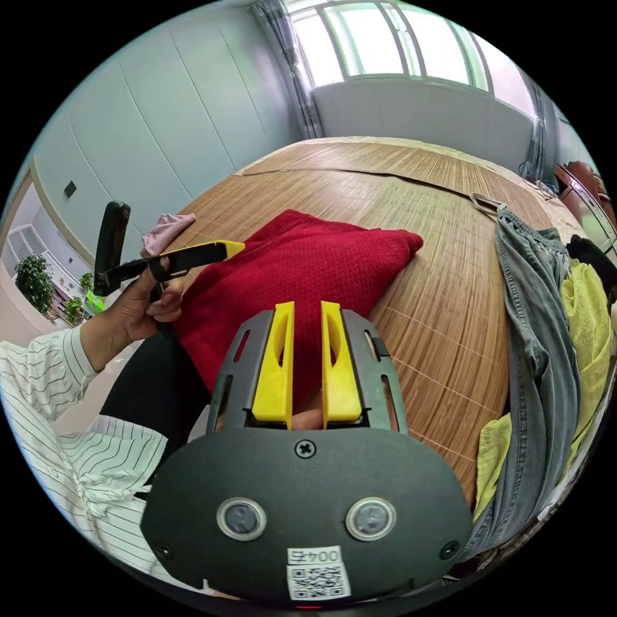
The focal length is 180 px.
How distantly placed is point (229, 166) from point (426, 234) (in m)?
2.045

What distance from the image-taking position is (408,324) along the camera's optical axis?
0.815 feet

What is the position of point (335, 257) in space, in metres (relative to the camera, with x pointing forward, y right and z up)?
(0.240, 0.035, 0.076)

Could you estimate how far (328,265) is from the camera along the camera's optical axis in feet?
0.771

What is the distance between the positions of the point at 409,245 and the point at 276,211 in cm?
41.8

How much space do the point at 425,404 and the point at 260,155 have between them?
247.0cm

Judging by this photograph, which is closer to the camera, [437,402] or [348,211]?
[437,402]

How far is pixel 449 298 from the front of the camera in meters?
0.251

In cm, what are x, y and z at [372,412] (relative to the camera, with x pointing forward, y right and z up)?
(6.0, 2.4, -3.8)

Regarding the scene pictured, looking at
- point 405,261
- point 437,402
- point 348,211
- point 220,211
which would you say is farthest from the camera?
point 220,211

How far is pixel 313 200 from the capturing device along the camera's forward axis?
0.496 metres

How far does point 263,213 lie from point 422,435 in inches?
26.27

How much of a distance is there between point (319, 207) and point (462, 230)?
394 millimetres

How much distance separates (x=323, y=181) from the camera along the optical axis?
56.3cm

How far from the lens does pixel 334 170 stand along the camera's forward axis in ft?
1.994

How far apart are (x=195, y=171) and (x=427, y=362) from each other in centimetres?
211.0

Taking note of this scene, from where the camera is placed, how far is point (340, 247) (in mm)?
249

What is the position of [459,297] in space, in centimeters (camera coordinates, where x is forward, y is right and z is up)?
(24.7, 26.2, 2.5)

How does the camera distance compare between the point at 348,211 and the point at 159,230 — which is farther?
the point at 159,230

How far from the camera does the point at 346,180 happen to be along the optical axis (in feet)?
1.751

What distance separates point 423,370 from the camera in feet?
0.692

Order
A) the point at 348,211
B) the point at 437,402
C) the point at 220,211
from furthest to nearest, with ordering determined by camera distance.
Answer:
the point at 220,211
the point at 348,211
the point at 437,402

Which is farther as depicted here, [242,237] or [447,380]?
[242,237]
